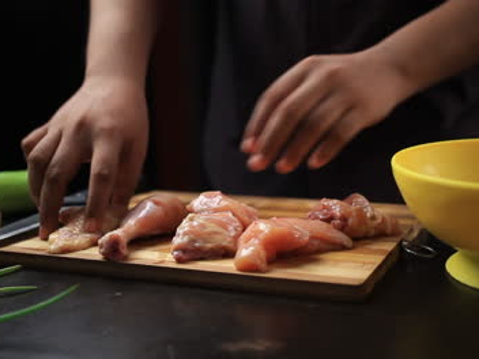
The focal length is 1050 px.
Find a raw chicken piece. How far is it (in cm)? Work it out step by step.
Pixel: (285, 241)
Opposite edges: (237, 250), (349, 237)
Size in pixels = √((349 - 237)² + (250 - 237)²) = 113 px
Real size ≈ 10.6 cm
Depth = focal length × real size / size in pixels = 1050 × 10.6 / 113 = 98.5 cm
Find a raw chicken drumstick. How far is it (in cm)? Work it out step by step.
Pixel: (143, 223)
Opposite edges: (100, 252), (181, 201)
Size in pixels = √((181 - 100)² + (252 - 201)²) = 96 px
Real size ≈ 9.8 cm
Depth = focal length × real size / size in pixels = 1050 × 9.8 / 96 = 107.2 cm
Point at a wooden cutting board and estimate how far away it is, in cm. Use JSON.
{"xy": [222, 274], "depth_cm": 96.4}
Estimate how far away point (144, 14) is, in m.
1.31
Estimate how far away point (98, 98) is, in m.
1.17
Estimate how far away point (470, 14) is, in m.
1.20
